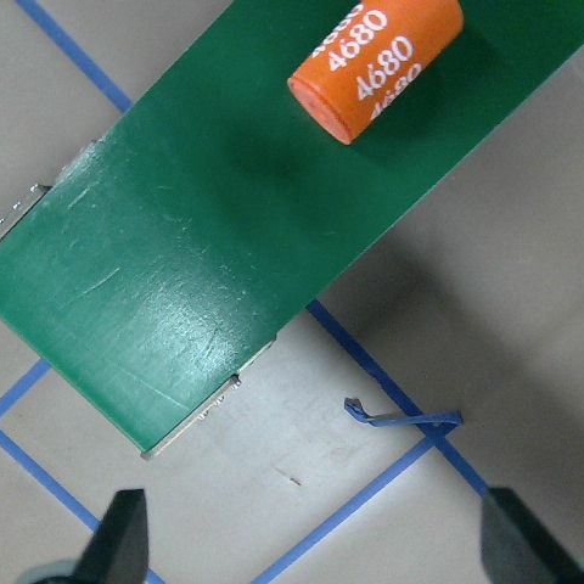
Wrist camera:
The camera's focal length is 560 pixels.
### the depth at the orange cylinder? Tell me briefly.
That's 26.6 cm.

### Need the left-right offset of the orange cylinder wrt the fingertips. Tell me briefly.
Just about 4.0 cm to the right.

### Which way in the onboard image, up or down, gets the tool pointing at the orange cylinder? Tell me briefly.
That's a move up.

